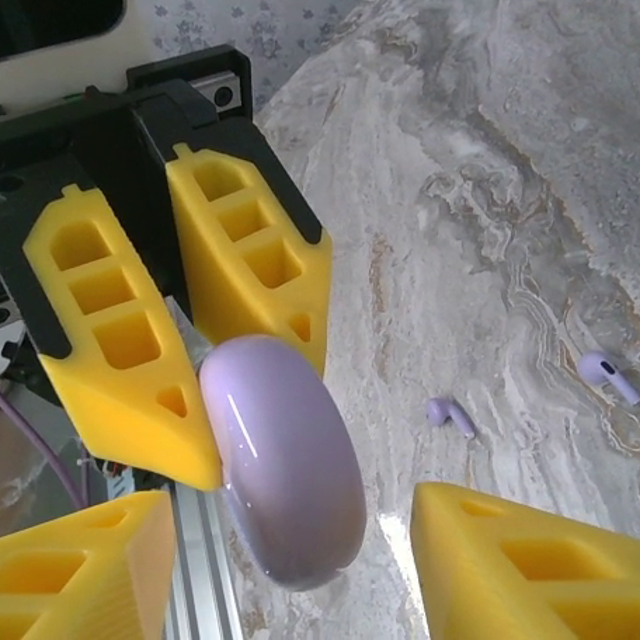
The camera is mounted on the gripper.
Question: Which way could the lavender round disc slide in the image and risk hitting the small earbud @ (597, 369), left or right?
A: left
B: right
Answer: B

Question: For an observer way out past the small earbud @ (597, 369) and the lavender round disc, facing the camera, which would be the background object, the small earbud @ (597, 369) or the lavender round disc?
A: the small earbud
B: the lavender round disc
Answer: B

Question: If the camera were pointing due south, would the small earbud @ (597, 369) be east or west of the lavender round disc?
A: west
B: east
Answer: A

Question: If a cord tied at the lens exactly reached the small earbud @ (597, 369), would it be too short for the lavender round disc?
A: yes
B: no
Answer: B

